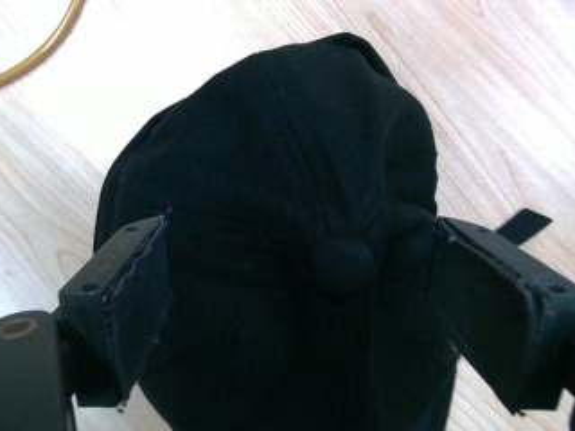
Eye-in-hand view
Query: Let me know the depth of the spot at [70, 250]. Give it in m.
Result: Estimated at 0.198 m.
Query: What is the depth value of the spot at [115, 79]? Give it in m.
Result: 0.209 m, roughly.
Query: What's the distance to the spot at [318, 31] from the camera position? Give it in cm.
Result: Roughly 23.2 cm from the viewpoint.
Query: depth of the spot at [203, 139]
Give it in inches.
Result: Looks like 4.4 in.
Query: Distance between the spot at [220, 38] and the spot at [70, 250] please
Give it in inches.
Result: It's about 5.6 in.
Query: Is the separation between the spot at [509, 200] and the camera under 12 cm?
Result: no
